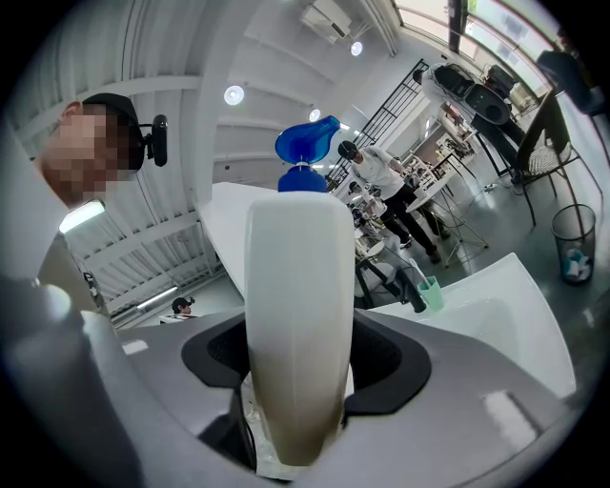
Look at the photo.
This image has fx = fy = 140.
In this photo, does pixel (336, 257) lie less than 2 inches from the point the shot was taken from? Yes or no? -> no
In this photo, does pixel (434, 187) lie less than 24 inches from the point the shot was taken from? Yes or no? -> no
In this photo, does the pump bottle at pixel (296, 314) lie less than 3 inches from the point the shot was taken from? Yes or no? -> yes
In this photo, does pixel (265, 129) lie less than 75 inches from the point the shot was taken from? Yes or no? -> no
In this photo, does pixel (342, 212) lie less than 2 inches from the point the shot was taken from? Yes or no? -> no
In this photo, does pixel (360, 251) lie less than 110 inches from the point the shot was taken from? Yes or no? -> yes
